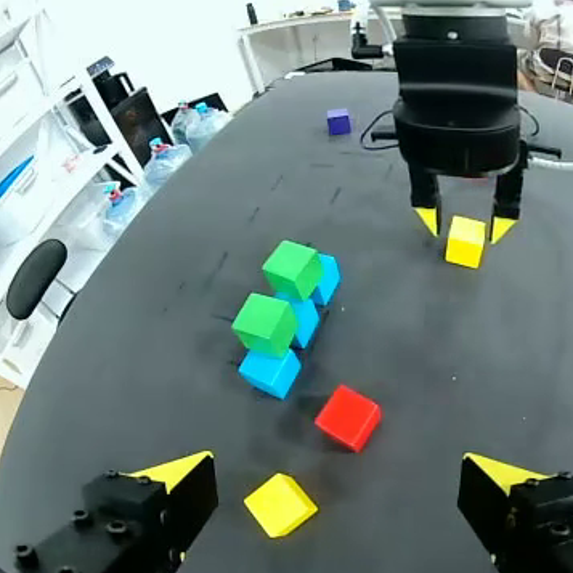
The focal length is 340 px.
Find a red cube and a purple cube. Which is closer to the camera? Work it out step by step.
Red cube: pixel (349, 418), depth ≈ 20.4 cm
Purple cube: pixel (337, 122), depth ≈ 40.7 cm
Compare the depths: 20.4 < 40.7
Closer: red cube
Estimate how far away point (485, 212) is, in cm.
30.8
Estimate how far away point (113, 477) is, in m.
0.07
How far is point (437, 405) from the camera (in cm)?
22.7
